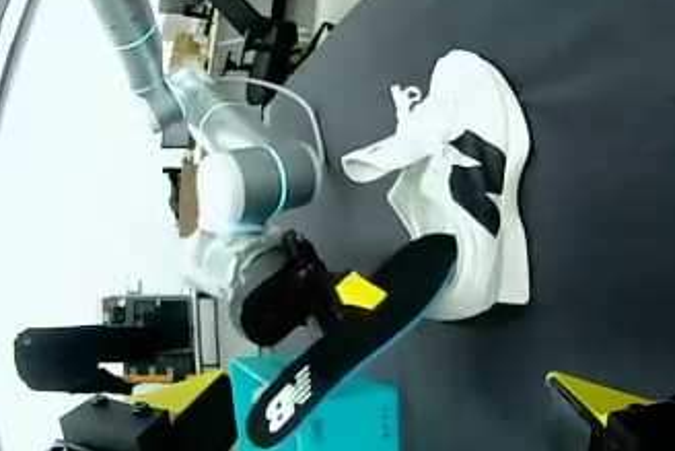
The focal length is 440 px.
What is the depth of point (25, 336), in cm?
159.6
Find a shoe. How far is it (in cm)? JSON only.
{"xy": [459, 149], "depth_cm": 40.9}
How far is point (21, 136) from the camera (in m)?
2.462
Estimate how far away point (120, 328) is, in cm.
200.2
